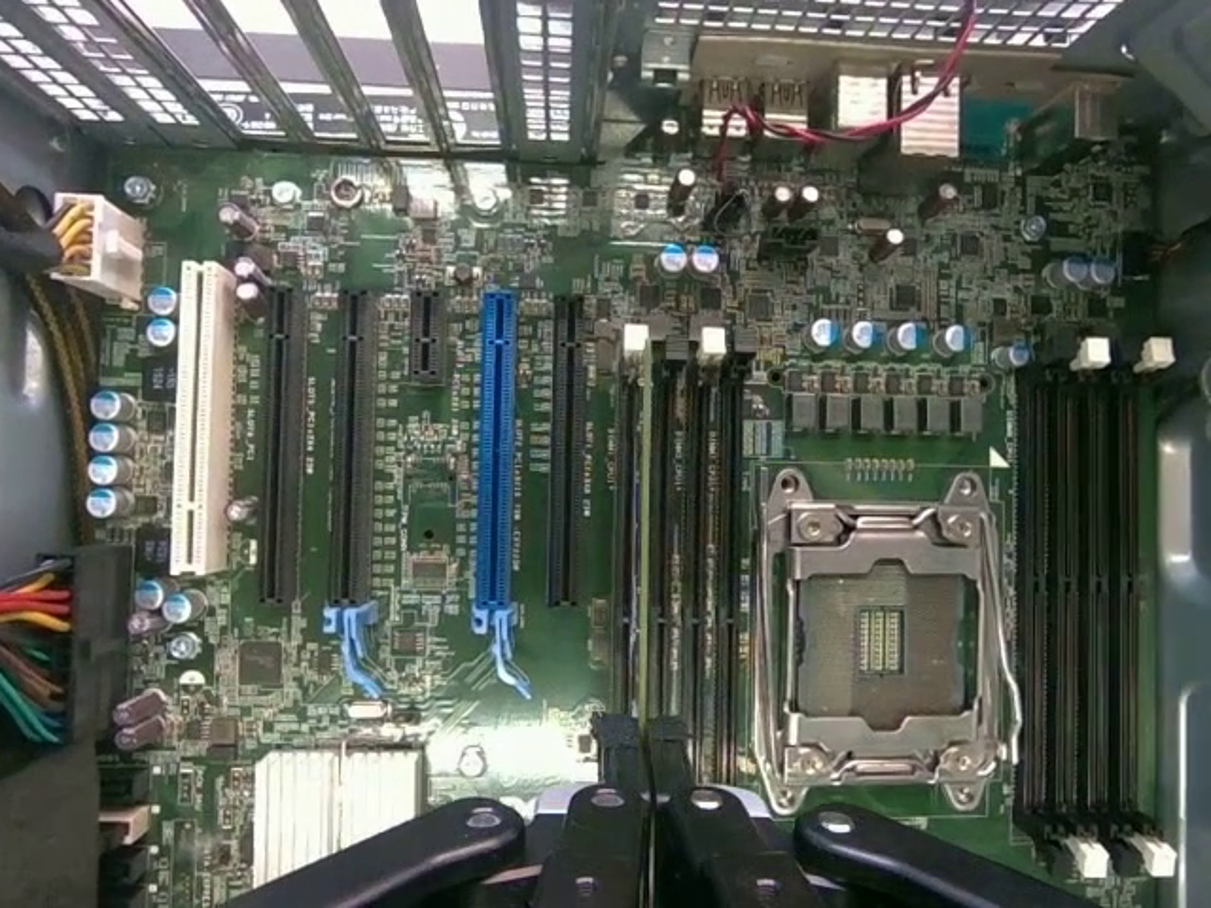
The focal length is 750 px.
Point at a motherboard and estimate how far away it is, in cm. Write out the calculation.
Location: (489, 458)
Edges: (99, 524), (1149, 524)
Size in pixels = 1149 - 99 = 1050 px
True size ≈ 31.8 cm
Depth = focal length * true size / size in pixels = 750 * 31.8 / 1050 = 22.7 cm
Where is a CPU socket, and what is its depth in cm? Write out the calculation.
Location: (880, 651)
Edges: (882, 503), (888, 781)
Size in pixels = sqrt((888 - 882)^2 + (781 - 503)^2) = 278 px
True size ≈ 8.3 cm
Depth = focal length * true size / size in pixels = 750 * 8.3 / 278 = 22.4 cm
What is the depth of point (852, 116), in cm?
20.2
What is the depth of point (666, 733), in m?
0.129
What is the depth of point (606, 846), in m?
0.087
